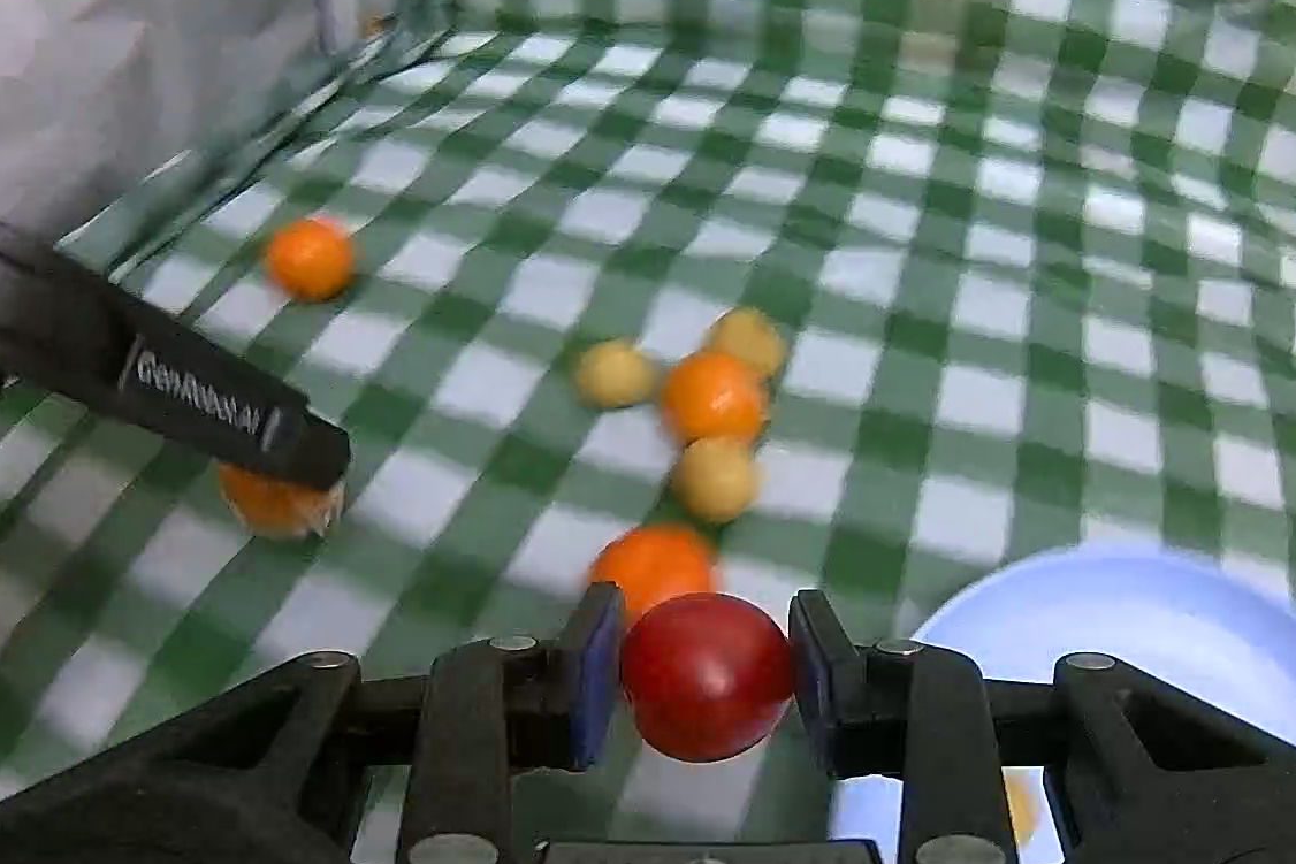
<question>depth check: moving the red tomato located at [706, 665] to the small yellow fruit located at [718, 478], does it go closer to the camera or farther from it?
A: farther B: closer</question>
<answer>A</answer>
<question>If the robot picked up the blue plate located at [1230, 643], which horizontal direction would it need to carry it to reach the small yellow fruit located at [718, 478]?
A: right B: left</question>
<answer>B</answer>
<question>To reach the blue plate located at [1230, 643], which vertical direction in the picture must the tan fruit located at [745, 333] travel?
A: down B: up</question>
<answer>A</answer>
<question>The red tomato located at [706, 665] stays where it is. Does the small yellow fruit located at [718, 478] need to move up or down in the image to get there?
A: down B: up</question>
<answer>A</answer>
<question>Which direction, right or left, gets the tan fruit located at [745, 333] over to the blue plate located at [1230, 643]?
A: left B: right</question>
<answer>B</answer>
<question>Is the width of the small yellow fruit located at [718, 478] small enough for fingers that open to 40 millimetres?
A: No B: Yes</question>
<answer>B</answer>
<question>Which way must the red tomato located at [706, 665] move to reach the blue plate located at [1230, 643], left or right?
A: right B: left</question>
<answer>A</answer>
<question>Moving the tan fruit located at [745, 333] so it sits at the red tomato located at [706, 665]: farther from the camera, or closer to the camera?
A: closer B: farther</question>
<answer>A</answer>
